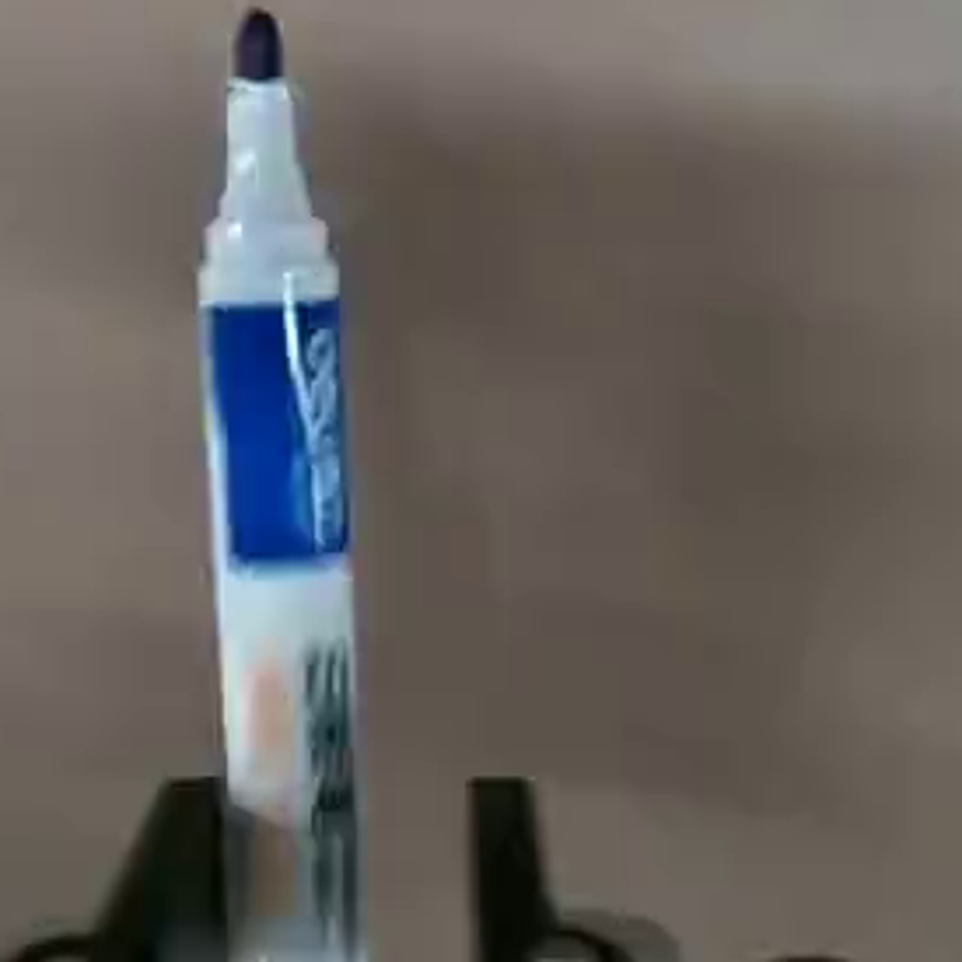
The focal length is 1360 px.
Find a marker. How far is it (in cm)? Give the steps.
Pixel: (271, 271)
Opposite edges: (219, 607), (351, 601)
Span in pixels = sqrt((351 - 219)**2 + (607 - 601)**2) = 132 px
True span ~ 1.4 cm
Distance from the camera = focal length * true span / span in pixels = 1360 * 1.4 / 132 = 14.4 cm
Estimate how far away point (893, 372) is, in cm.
18.8
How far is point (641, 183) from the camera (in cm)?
19.3
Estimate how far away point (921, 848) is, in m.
0.198
